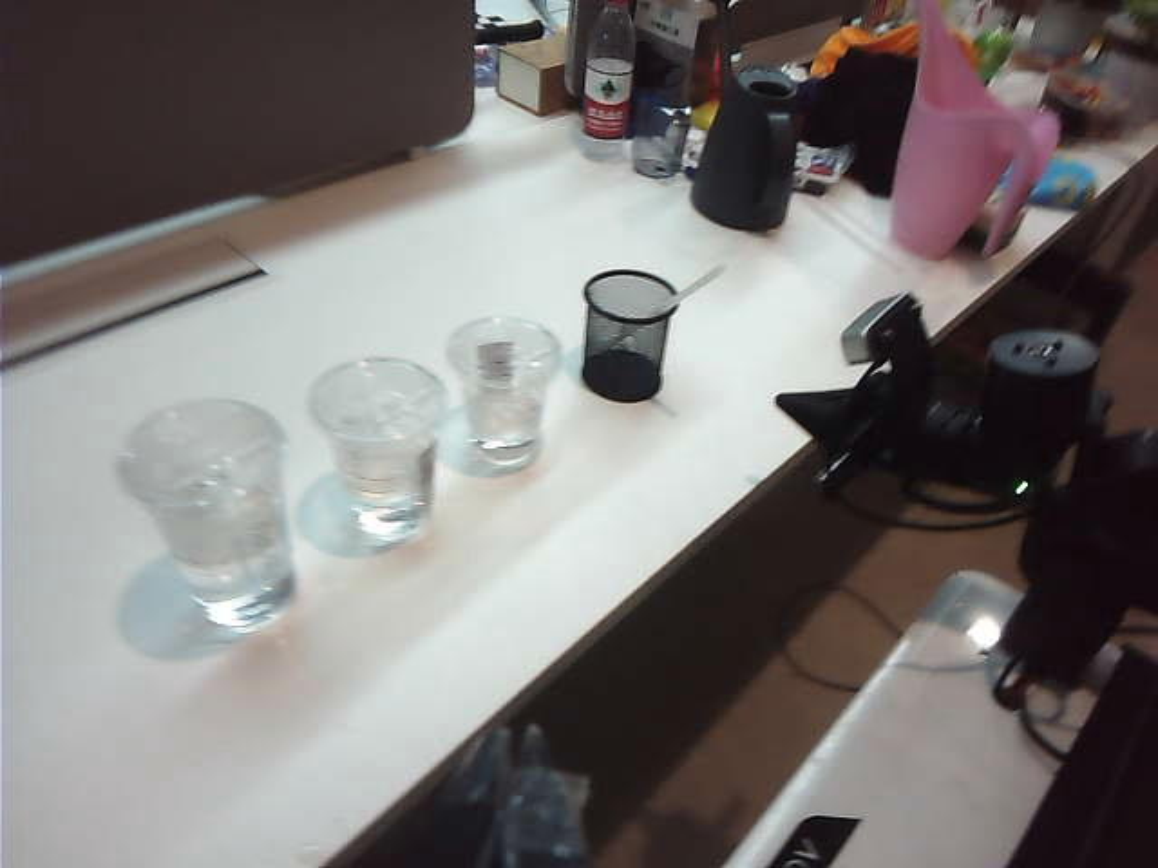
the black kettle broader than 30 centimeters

No.

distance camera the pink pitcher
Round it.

Roughly 99 centimeters.

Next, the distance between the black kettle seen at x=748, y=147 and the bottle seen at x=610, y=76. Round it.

Roughly 25 centimeters.

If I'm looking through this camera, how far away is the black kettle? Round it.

Roughly 103 centimeters.

